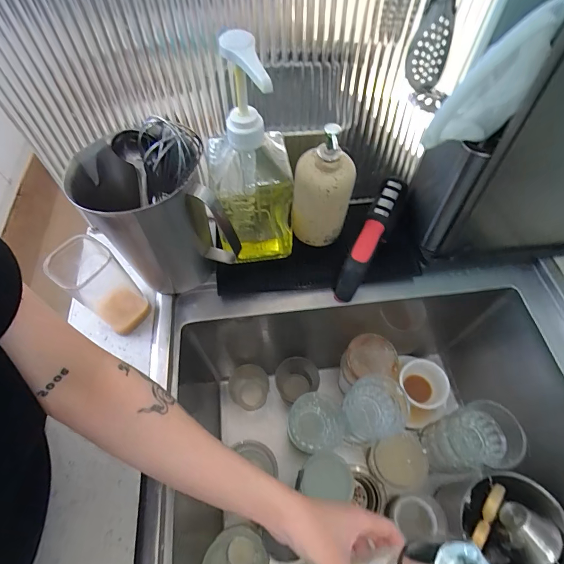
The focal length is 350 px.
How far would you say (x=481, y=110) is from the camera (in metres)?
0.359

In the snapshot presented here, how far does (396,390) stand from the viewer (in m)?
0.535

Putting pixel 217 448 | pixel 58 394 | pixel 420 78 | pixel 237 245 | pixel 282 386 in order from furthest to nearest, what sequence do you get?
pixel 282 386
pixel 237 245
pixel 420 78
pixel 217 448
pixel 58 394

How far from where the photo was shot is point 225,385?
734 mm

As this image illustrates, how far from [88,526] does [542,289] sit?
2.171 ft

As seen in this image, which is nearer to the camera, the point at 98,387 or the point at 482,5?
the point at 98,387

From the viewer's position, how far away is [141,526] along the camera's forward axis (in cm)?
36.0

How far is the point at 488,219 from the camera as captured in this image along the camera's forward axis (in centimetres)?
44.6

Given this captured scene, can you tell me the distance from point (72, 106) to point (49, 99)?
22mm

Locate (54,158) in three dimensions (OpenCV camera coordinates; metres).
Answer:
(-0.294, -0.159, 0.446)

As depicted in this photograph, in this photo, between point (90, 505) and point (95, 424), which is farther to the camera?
point (90, 505)

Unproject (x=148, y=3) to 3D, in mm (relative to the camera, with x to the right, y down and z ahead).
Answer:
(-130, -270, 336)

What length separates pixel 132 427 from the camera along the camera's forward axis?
0.982 ft

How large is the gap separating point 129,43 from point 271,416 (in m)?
0.669

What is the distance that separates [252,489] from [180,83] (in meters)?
0.457

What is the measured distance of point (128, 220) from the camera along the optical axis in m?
0.371

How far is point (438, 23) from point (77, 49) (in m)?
0.358

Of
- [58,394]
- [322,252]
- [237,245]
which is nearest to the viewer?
[58,394]

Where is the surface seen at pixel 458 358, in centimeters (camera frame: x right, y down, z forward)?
(37.0, 16.1, 72.4)

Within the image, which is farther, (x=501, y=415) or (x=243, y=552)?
(x=243, y=552)

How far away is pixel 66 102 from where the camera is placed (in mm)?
396

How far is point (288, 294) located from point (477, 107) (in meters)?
0.317

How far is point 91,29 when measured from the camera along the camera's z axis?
1.131 feet
